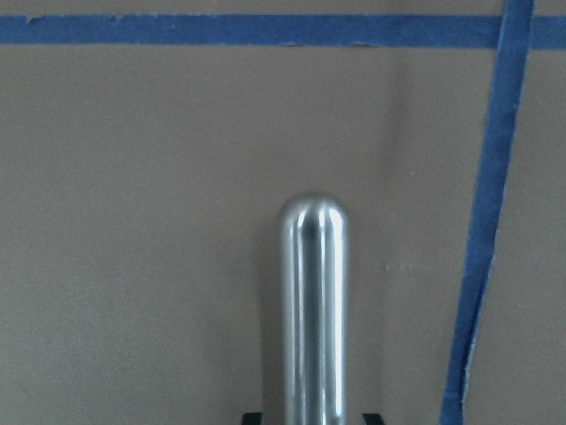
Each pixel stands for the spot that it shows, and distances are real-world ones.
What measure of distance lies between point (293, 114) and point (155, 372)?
4.99 inches

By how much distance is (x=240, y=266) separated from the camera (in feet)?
0.539

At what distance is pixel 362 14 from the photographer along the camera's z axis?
0.442ft

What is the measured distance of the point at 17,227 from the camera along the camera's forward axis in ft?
0.566

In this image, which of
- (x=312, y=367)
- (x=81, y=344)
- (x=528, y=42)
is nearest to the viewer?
(x=528, y=42)

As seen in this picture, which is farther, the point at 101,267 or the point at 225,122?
the point at 101,267

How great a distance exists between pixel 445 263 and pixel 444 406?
0.064 metres

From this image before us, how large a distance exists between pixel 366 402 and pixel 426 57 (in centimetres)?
13.8

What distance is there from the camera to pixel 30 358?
0.624ft

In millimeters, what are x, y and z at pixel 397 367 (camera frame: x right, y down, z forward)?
(47, 63, 168)

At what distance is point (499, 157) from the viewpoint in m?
0.142

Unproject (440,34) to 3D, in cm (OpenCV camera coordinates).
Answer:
(5.1, -5.9, 13.4)

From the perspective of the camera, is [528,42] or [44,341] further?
[44,341]

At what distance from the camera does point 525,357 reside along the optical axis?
160 mm

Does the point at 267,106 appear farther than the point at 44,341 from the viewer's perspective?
No

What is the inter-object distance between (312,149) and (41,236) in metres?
0.119

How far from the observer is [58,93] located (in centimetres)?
15.5

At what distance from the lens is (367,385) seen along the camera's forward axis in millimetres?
172

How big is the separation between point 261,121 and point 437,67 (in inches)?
2.45

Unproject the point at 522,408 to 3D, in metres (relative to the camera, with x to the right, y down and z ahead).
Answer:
(0.097, 0.079, 0.166)

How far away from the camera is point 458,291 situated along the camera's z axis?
0.513ft

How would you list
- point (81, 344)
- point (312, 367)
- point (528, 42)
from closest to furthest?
1. point (528, 42)
2. point (312, 367)
3. point (81, 344)
